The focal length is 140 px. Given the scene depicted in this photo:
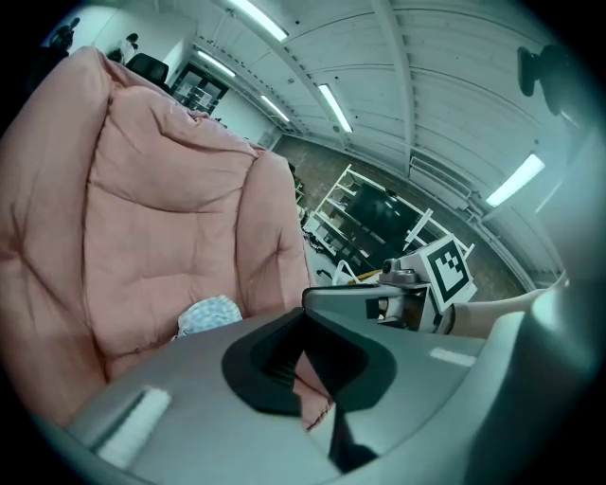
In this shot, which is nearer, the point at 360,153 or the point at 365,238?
the point at 365,238

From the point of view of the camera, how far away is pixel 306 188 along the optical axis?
4.737 m

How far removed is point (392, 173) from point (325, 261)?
292.8cm

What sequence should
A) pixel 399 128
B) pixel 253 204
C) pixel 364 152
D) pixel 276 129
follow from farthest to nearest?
pixel 276 129
pixel 364 152
pixel 399 128
pixel 253 204

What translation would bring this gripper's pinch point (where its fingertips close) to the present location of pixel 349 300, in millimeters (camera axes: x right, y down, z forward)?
(36, 2, 14)

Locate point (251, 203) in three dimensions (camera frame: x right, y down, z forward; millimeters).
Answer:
(-146, -111, 390)

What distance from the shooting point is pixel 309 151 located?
486.1cm

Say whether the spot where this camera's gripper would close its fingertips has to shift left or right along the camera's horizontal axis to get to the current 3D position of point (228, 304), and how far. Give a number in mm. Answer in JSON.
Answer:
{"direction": "left", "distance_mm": 177}

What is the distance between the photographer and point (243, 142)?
0.335m

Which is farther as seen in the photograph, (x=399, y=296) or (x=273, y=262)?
(x=273, y=262)

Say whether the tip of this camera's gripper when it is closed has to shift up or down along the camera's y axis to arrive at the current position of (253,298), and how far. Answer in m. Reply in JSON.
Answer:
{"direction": "down", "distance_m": 0.107}

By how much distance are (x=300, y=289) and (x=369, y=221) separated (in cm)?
279.9

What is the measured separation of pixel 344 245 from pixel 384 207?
1.216m

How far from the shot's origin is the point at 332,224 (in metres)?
3.414

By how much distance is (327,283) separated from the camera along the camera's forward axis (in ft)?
6.707

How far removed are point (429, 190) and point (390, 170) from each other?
1.110 m

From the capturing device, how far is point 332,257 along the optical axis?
3.231 m

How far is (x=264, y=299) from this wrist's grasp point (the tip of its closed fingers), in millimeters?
290

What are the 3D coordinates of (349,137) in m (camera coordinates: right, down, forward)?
(1.437, -3.142, 3.650)

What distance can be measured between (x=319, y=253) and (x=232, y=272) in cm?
278.9

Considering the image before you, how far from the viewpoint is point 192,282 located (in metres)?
0.291

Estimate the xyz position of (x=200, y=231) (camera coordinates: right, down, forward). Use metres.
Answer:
(-0.247, -0.024, 0.304)

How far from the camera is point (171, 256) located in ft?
0.820

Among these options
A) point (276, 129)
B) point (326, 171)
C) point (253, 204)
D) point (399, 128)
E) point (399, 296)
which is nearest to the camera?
point (399, 296)

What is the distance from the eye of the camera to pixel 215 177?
0.293 m

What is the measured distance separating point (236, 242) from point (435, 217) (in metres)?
4.008
